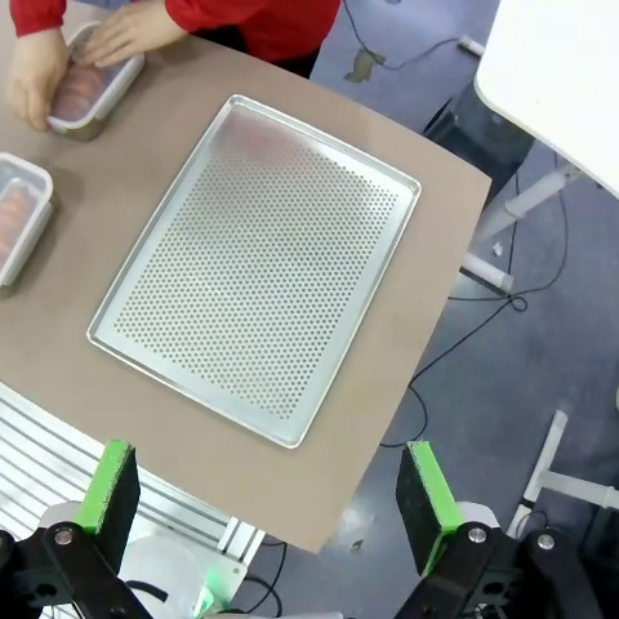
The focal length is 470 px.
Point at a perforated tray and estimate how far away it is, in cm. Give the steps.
Location: (240, 293)
Opposite edges: (153, 214), (361, 318)
Apparent span = √((361 − 153)² + (318 − 214)²) = 233 px
True span ≈ 31.0 cm
Depth = focal length × true span / apparent span = 470 × 31.0 / 233 = 62.5 cm
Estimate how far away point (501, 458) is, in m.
1.468
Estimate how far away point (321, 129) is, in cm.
64.2
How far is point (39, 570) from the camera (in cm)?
7.7
